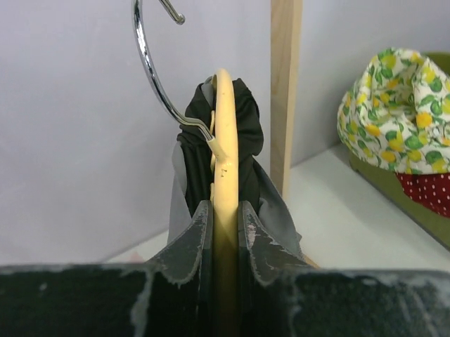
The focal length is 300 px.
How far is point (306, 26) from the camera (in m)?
0.444
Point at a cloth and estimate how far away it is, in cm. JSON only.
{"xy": [427, 123], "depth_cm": 40.1}
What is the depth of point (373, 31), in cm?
51.5
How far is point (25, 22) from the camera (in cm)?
28.8
